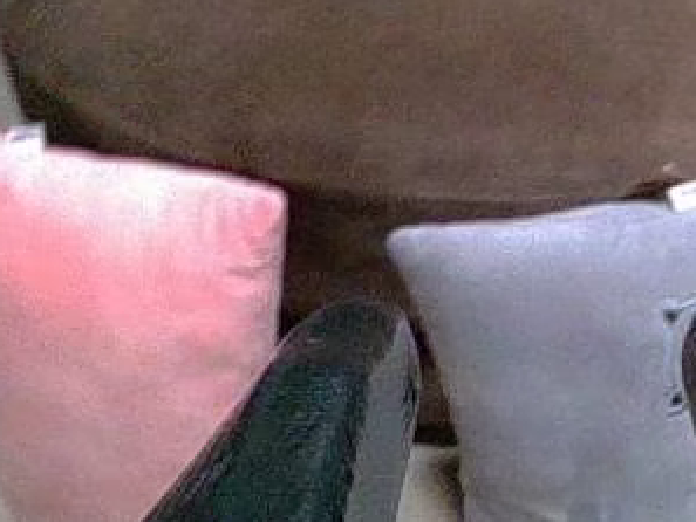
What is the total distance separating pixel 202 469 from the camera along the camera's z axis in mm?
70

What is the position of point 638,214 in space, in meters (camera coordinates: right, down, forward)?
(0.186, -0.030, 0.598)

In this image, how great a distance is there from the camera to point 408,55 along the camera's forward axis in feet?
2.180

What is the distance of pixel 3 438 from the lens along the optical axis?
0.732m

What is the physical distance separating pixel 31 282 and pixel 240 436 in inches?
23.90

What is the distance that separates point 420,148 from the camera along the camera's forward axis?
0.639 meters

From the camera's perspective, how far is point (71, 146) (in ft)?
2.457

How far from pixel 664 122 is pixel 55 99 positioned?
1.443 ft

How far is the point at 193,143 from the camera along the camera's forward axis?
0.670 metres

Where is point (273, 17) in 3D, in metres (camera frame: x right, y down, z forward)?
(-0.052, -0.173, 0.692)

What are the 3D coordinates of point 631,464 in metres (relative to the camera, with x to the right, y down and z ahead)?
(0.178, 0.129, 0.589)

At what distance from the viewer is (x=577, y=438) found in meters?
0.589

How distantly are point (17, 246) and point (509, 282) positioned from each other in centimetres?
31.6

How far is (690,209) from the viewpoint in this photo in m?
0.591

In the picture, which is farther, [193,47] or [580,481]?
[193,47]

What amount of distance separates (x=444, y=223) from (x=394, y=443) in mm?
563

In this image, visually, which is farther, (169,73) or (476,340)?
(169,73)

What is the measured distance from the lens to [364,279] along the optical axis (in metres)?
0.701

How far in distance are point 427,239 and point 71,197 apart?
23.0cm

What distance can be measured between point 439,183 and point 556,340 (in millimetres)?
135
